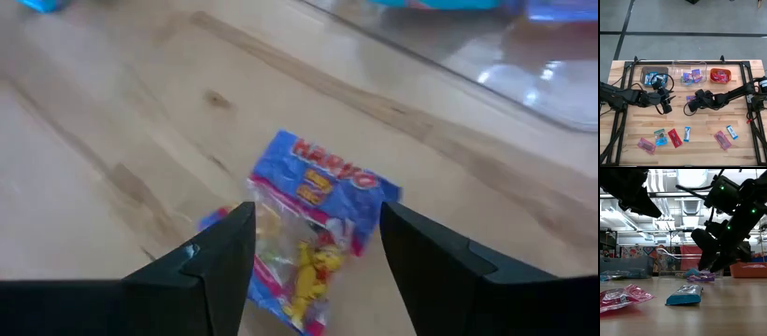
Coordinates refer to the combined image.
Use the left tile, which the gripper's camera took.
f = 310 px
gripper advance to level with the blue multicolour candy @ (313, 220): 1.7 centimetres
